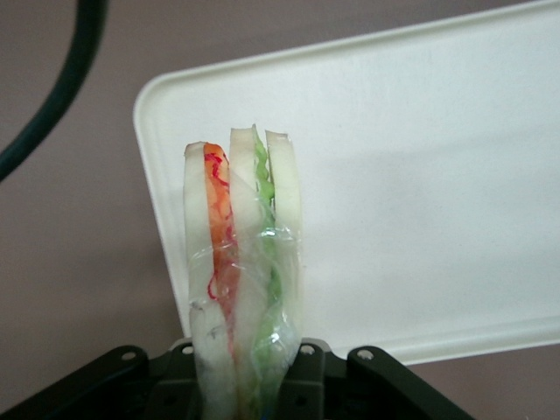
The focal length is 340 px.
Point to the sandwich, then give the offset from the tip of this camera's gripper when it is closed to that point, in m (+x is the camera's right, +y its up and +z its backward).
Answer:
(242, 263), offset (-0.003, 0.034, 0.038)

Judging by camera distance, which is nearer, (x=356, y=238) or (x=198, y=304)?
(x=198, y=304)

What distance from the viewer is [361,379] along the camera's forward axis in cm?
9.9

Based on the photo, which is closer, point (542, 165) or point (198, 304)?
point (198, 304)

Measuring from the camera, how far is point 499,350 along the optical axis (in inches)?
11.53

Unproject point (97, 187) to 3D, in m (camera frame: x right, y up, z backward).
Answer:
(-0.155, 0.023, -0.283)

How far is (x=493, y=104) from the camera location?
0.856 ft

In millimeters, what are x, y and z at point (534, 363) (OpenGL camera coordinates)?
(219, -130, -294)

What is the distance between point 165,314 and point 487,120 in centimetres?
31.2

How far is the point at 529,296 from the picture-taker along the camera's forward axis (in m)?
0.285

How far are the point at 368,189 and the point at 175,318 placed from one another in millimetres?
201

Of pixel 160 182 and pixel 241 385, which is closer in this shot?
pixel 241 385

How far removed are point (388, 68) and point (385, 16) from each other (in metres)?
0.039

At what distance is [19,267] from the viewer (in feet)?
0.974

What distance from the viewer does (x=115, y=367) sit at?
98 mm

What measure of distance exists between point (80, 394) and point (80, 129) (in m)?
0.248

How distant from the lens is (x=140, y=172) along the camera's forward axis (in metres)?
0.280

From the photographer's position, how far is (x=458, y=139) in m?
0.266
